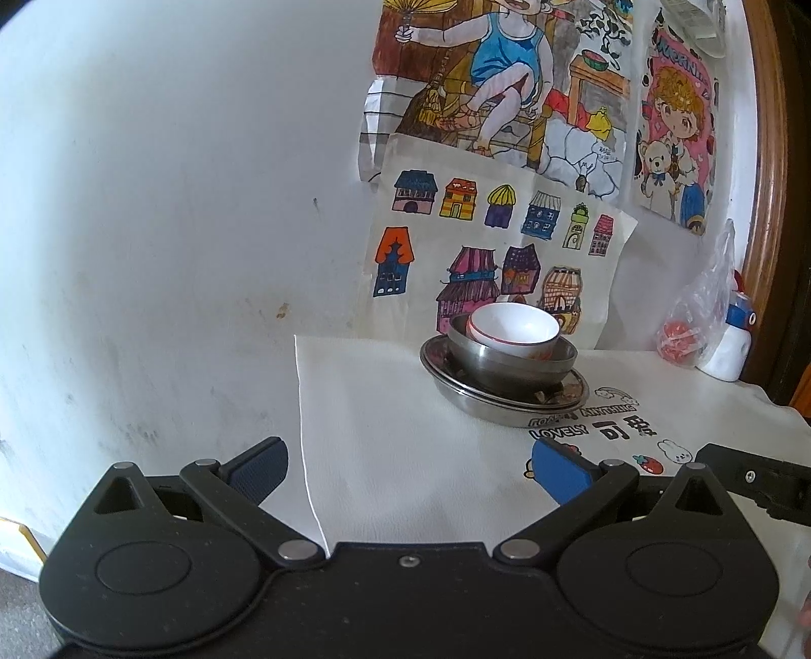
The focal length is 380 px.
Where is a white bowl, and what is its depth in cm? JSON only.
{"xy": [522, 330], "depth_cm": 35.8}
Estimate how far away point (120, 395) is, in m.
0.387
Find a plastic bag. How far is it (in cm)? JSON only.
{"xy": [694, 326], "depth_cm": 52.0}
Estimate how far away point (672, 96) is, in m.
0.426
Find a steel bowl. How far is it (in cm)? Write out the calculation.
Position in the image: (500, 371)
Endpoints: (449, 346), (566, 373)
Size in the image = √((566 − 449)² + (373 − 346)²) = 120 px
True size ≈ 10.9 cm
Distance from the camera = focal length × true size / size in the image = 380 × 10.9 / 120 = 34.5 cm
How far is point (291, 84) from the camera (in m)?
0.313
